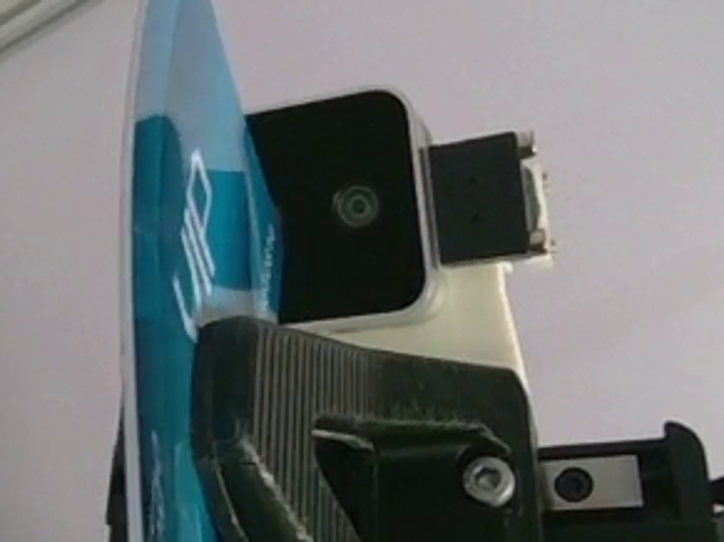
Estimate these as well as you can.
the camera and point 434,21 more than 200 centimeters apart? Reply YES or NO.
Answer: NO
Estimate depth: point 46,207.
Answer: Approximately 79.8 centimeters
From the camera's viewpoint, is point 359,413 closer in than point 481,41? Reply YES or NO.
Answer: YES
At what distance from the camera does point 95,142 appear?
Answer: Approximately 80.3 centimeters
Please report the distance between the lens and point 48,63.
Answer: Approximately 82.5 centimeters
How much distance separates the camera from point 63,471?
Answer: Approximately 74.8 centimeters
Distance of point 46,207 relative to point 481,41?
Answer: Approximately 33.8 centimeters
